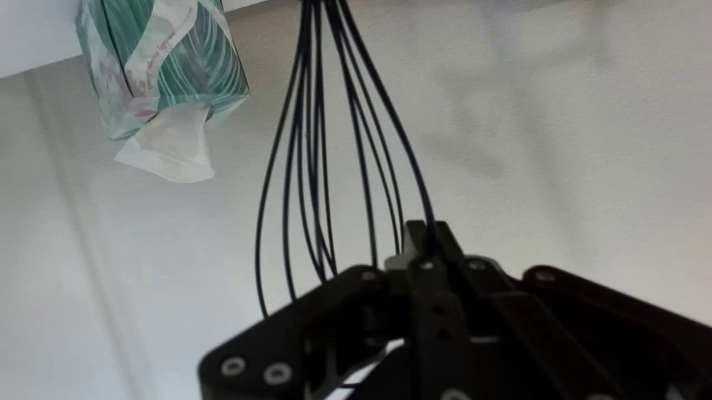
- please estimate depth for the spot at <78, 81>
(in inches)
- 26.9 inches or so.
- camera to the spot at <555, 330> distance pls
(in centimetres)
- About 9.0 centimetres from the camera.
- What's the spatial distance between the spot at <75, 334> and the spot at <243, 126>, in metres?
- About 0.473 metres.
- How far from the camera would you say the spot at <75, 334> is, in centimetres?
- About 71.9 centimetres.
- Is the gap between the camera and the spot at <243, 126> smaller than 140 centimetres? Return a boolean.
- true
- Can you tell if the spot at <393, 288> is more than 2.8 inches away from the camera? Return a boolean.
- true
